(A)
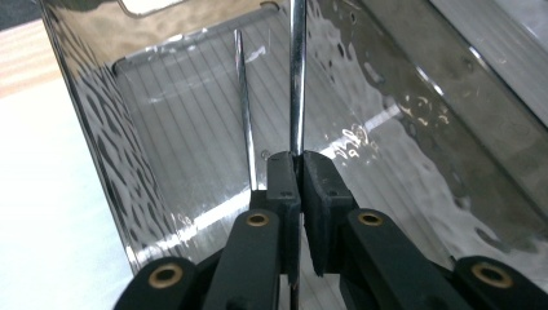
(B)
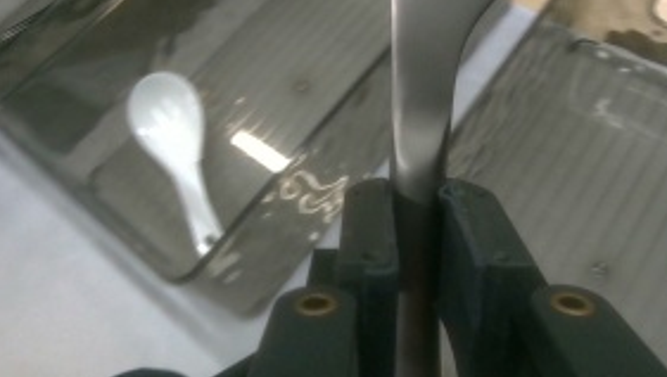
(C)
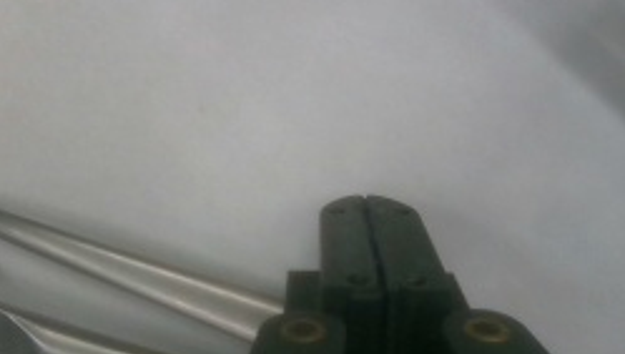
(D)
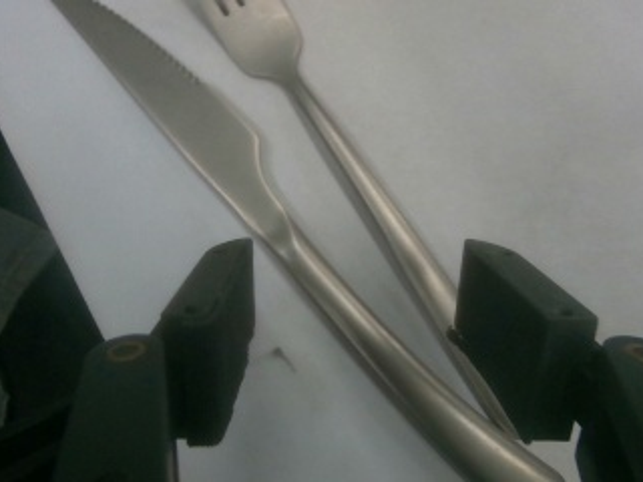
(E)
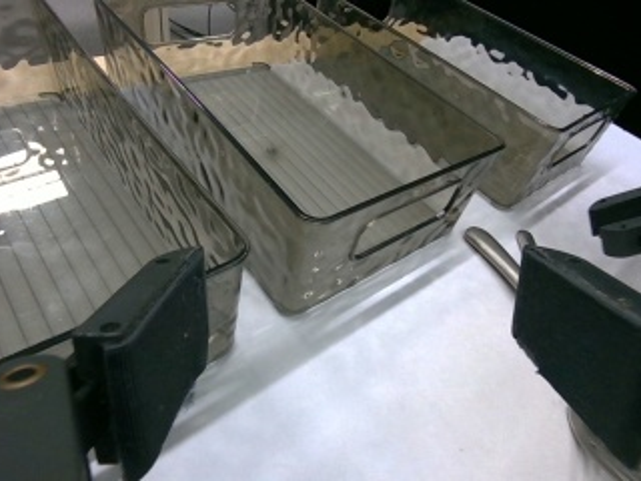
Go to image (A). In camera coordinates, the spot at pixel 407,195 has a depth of 19cm.
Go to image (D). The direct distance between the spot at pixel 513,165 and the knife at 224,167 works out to 9cm.
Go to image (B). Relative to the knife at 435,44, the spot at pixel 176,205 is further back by 22cm.
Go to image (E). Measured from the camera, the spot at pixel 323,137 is 36cm away.
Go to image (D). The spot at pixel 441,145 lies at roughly 14cm from the camera.
